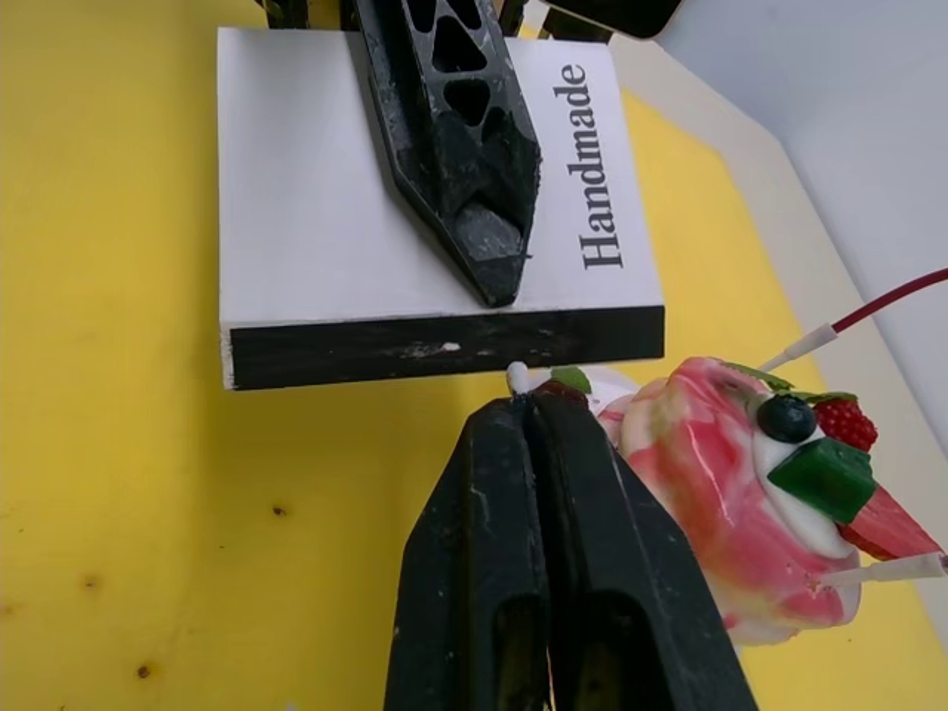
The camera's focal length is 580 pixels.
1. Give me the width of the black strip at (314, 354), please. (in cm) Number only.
1.1
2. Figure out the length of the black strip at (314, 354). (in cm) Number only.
8.3
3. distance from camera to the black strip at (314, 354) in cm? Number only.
10.1
